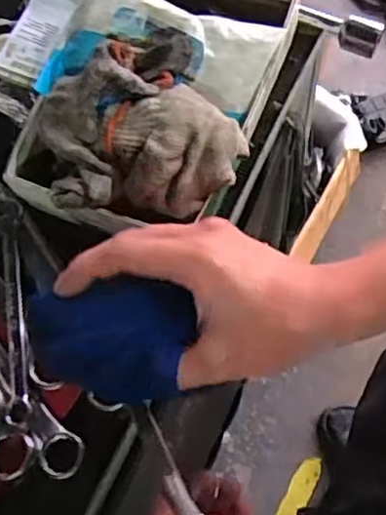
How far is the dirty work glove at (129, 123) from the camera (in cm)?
43.6
